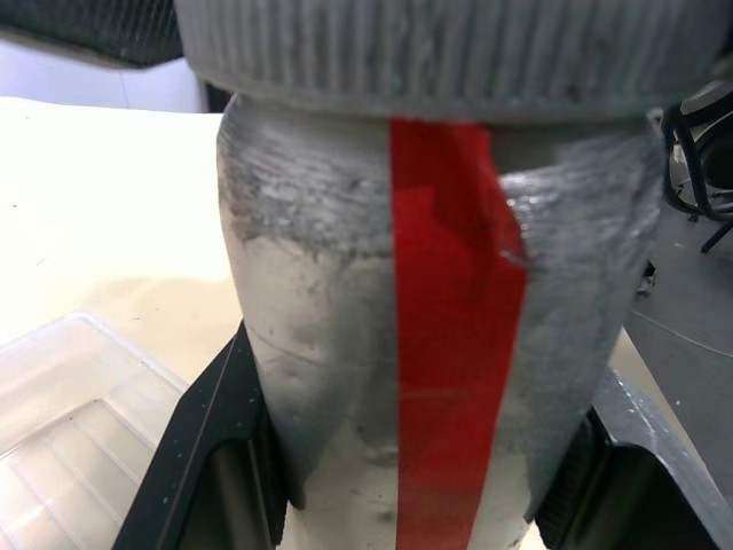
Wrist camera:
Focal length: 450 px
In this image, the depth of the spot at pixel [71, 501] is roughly 194 millimeters.
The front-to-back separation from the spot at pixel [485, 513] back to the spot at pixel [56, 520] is 127 millimeters.
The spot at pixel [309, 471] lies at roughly 61 millimeters from the camera.
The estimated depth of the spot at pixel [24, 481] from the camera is 201 millimeters.
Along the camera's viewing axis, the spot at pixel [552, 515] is 65 millimeters out.
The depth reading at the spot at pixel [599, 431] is 59 millimeters.
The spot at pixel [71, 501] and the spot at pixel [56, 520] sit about 8 millimeters from each other.
